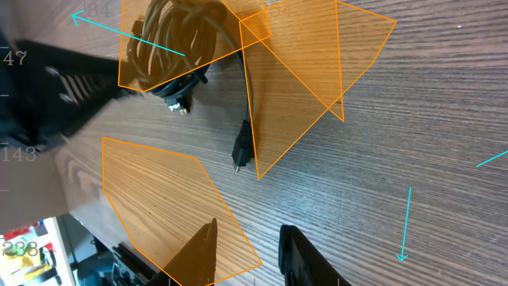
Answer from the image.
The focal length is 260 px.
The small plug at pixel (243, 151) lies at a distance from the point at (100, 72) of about 14cm.
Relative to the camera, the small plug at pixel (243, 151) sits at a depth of 24cm.
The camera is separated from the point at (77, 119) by 19cm.
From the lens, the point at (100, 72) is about 21cm away.
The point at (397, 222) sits 18cm from the camera.
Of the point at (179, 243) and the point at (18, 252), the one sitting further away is the point at (18, 252).
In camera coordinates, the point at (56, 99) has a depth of 18cm.
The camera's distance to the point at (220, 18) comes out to 21cm.
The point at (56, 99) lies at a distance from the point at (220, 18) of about 14cm.
